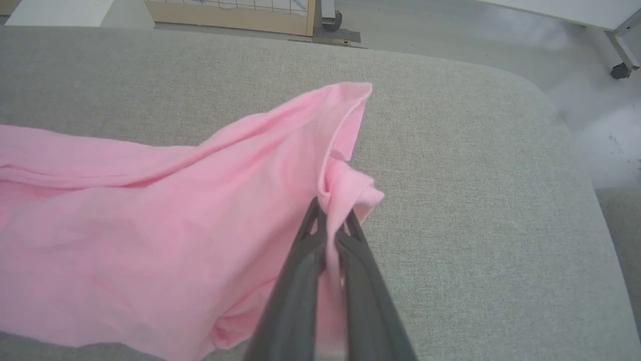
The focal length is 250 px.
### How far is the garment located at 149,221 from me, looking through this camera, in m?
0.162 m

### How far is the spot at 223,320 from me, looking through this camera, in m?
0.154 m

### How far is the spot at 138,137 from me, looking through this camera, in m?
0.208 m

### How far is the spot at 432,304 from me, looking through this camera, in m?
0.184 m

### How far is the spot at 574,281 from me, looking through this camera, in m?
0.214 m

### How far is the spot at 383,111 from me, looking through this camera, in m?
0.256 m

